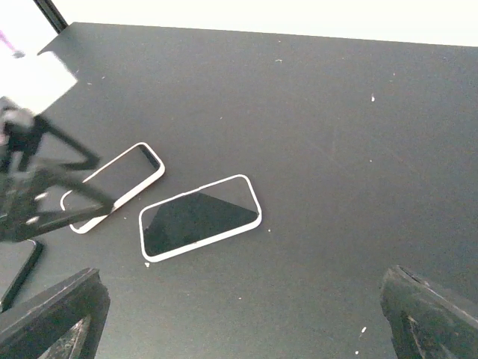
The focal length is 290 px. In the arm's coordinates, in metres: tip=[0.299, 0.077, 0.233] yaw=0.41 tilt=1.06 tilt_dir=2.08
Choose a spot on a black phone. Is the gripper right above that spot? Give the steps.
Black phone: pixel (19, 257)
Where the gripper would land: (283, 345)
Offset right in the picture ≈ -0.343 m
Offset up in the picture ≈ 0.103 m
Picture right, in the arm's axes = (cos(yaw), sin(yaw)) = (cos(0.41), sin(0.41)) = (0.917, 0.399)
Picture up, in the arm's axes = (-sin(yaw), cos(yaw)) = (-0.399, 0.917)
Move = offset right · picture right + offset up · picture up = -0.343 · (0.917, 0.399) + 0.103 · (-0.399, 0.917) = (-0.356, -0.042) m
Target = tip + move = (0.299, 0.077) + (-0.356, -0.042) = (-0.057, 0.035) m
Length of the move = √((-0.356)² + (-0.042)²) = 0.358 m
Lined up (within 0.02 m)? 0.358 ≥ 0.02, so no
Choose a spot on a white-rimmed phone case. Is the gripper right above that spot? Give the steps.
White-rimmed phone case: pixel (148, 181)
Where the gripper would land: (283, 345)
Offset right in the picture ≈ -0.173 m
Offset up in the picture ≈ 0.204 m
Picture right, in the arm's axes = (cos(yaw), sin(yaw)) = (cos(0.41), sin(0.41)) = (0.917, 0.399)
Picture up, in the arm's axes = (-sin(yaw), cos(yaw)) = (-0.399, 0.917)
Move = offset right · picture right + offset up · picture up = -0.173 · (0.917, 0.399) + 0.204 · (-0.399, 0.917) = (-0.240, 0.118) m
Target = tip + move = (0.299, 0.077) + (-0.240, 0.118) = (0.059, 0.195) m
Length of the move = √((-0.240)² + 0.118²) = 0.267 m
Lined up (within 0.02 m)? 0.267 ≥ 0.02, so no
